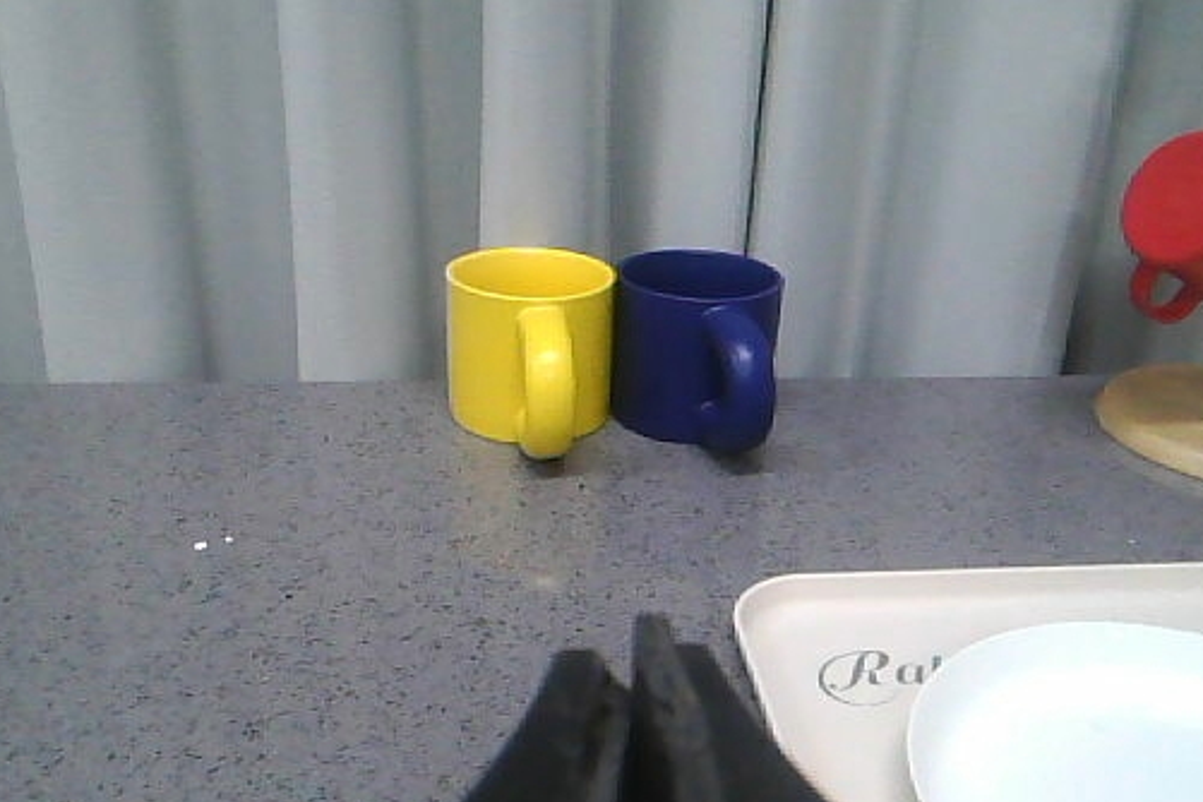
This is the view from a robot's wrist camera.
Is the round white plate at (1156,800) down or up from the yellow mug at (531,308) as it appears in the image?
down
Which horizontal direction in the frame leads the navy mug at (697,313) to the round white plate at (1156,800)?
right
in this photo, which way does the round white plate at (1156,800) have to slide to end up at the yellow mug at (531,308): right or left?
left
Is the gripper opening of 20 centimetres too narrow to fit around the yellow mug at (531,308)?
nope
